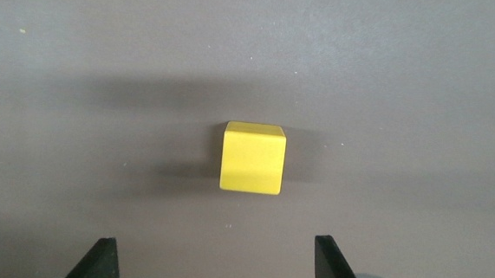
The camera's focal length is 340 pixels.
you're the gripper. is the block seen at (254, 157) less than 1.9 inches from your fingertips? Return JSON. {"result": false}
